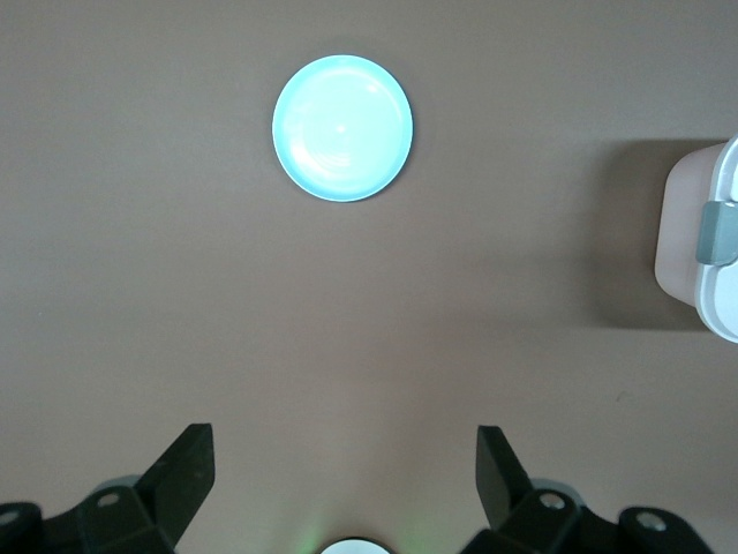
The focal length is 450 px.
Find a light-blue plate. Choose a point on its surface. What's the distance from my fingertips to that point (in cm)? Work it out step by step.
Where the fingertips would meet: at (344, 451), depth ≈ 16.4 cm
Light-blue plate: at (341, 126), depth ≈ 59.5 cm
Forward = object depth − fingertip depth = 59.5 − 16.4 = 43.1 cm
Right of the fingertips ≈ -3.1 cm
Down from the fingertips ≈ -27.0 cm
Straight-line distance = √(forward² + right² + down²) = √(43.1² + (-3.1)² + (-27.0)²) = 51.0 cm
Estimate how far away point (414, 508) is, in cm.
70.5
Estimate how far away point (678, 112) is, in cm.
57.5
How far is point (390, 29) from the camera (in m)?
0.577
